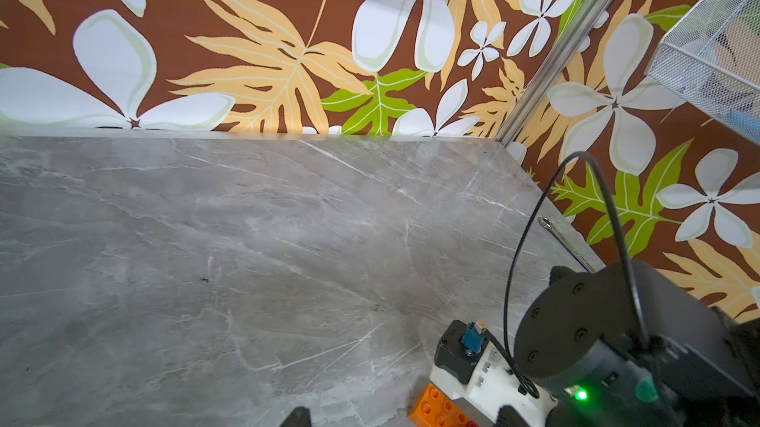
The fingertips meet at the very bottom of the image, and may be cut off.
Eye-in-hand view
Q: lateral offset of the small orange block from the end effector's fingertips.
Right 31 mm
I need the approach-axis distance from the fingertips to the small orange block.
122 mm
